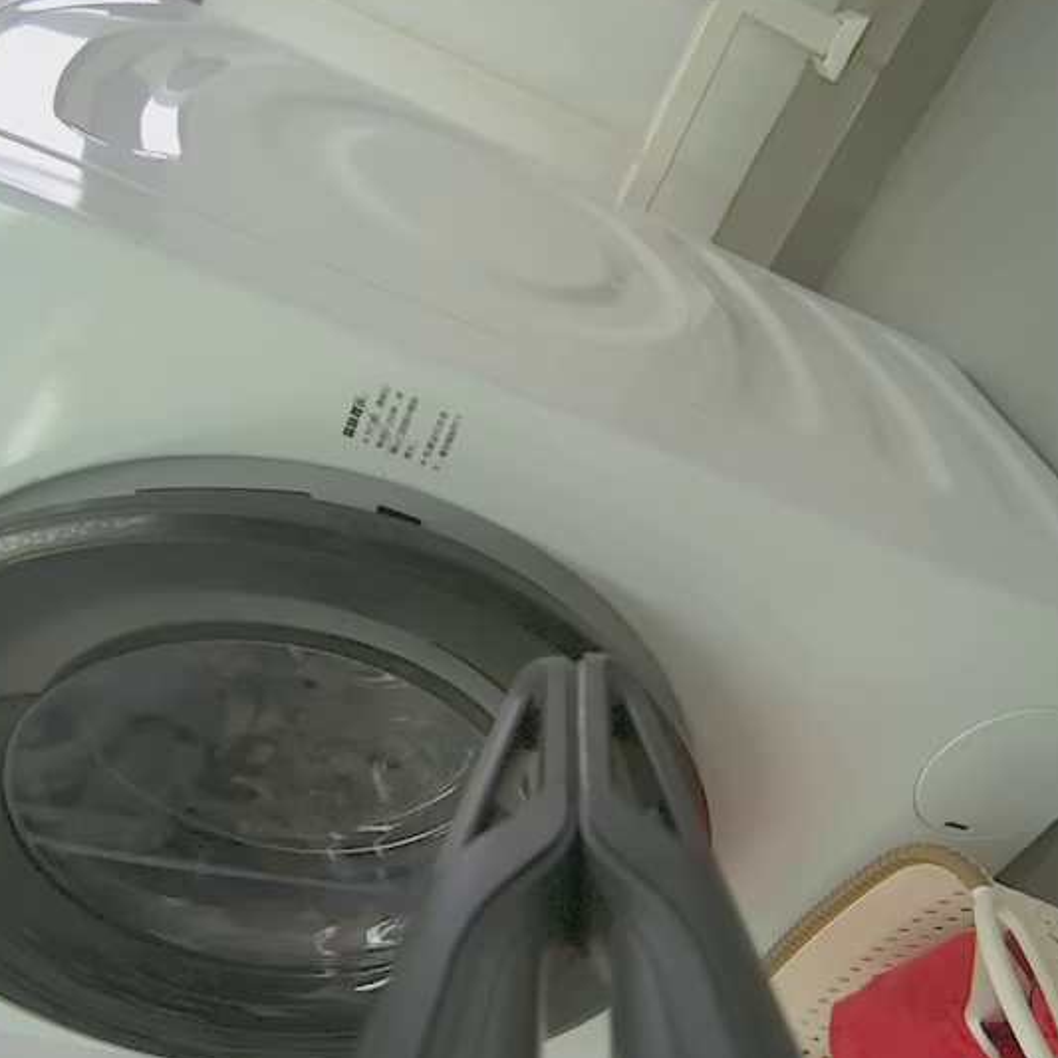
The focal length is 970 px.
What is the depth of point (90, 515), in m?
0.395
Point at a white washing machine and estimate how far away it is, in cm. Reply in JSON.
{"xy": [145, 417], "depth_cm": 40.7}
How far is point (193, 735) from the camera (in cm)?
54.3
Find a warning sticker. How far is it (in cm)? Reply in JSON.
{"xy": [394, 417], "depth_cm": 40.7}
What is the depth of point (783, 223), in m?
1.119
